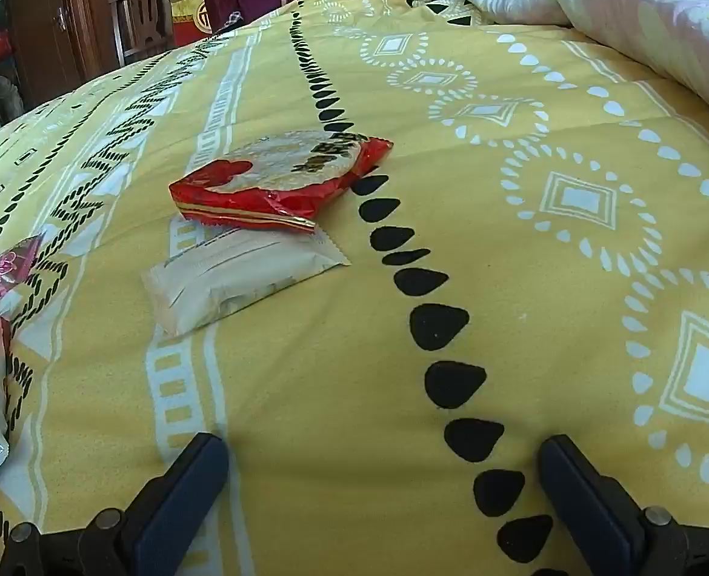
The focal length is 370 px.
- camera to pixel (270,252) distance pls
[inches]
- 5.6 in
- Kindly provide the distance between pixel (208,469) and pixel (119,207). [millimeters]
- 187 mm
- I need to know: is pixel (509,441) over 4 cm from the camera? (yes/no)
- yes
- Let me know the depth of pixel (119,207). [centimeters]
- 19.6 cm
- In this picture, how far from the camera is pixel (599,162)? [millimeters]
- 159 mm
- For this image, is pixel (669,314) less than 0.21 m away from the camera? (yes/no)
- yes
